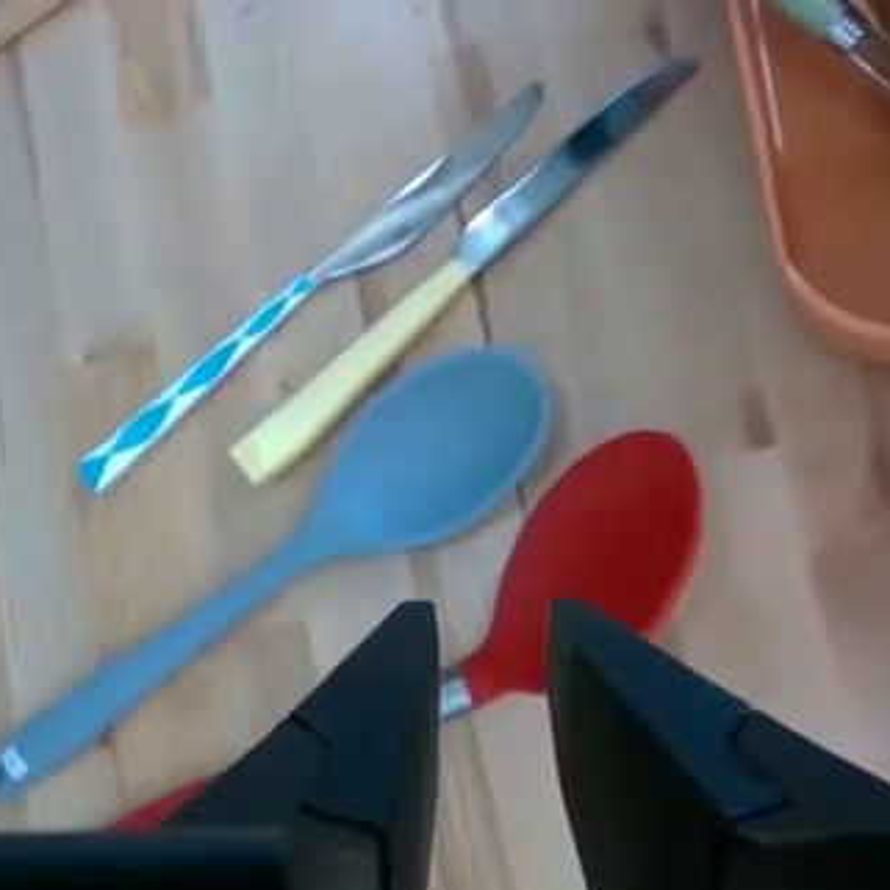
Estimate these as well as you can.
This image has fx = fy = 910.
Question: By how much, and which way, is the red spoon off to the side of the gripper? [mm]
Answer: 41 mm right.

